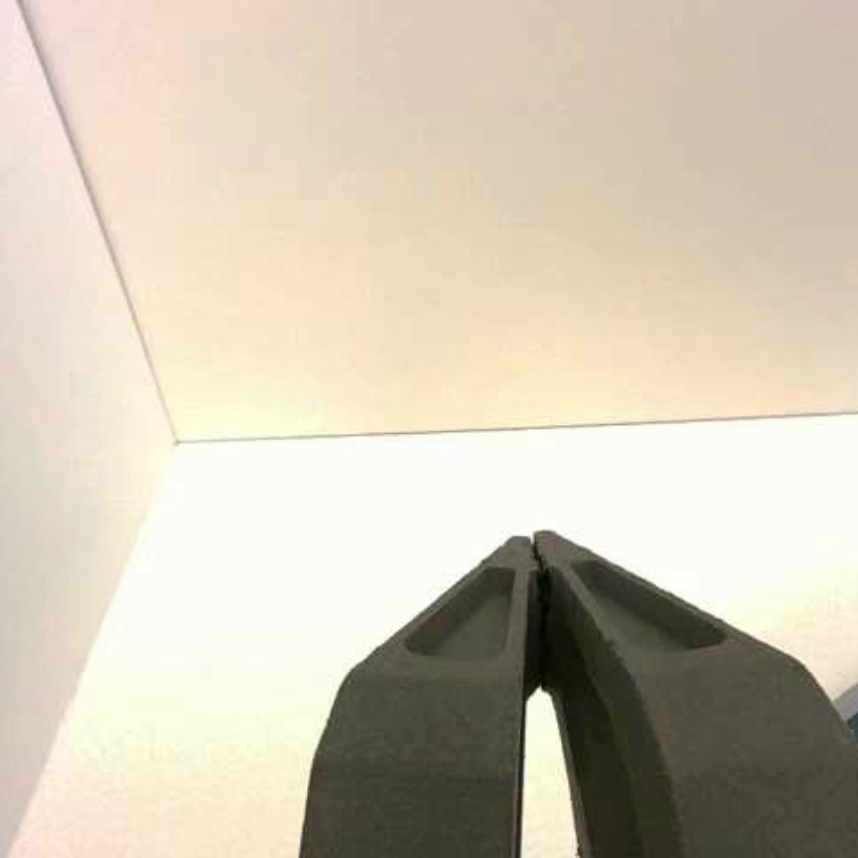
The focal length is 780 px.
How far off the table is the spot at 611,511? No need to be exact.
about 0.00 metres
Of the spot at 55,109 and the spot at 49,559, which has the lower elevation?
the spot at 49,559
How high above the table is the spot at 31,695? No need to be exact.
about 0.04 metres
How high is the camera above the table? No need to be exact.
about 0.42 metres
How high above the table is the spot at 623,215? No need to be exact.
about 0.18 metres
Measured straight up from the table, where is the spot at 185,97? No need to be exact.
about 0.27 metres
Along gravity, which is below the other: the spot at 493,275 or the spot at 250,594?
the spot at 250,594
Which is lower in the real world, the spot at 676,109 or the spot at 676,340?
the spot at 676,340
